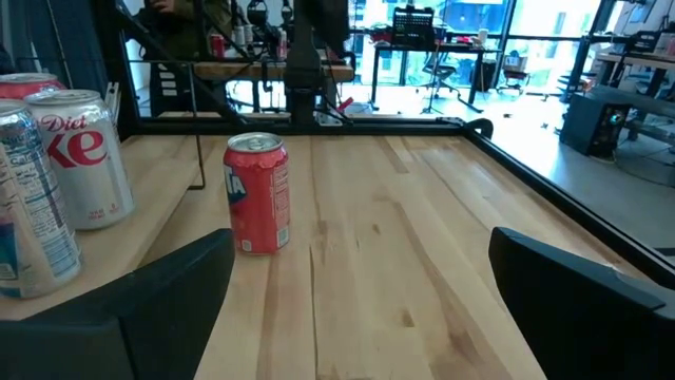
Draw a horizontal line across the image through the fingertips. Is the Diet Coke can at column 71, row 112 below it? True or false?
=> False.
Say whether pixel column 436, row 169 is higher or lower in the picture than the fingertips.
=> Higher.
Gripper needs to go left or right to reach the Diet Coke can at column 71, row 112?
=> left
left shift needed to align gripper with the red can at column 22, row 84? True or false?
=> True.
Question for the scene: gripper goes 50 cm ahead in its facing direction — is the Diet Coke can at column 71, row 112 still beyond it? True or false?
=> False.
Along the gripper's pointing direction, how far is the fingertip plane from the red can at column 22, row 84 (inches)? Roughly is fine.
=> 10
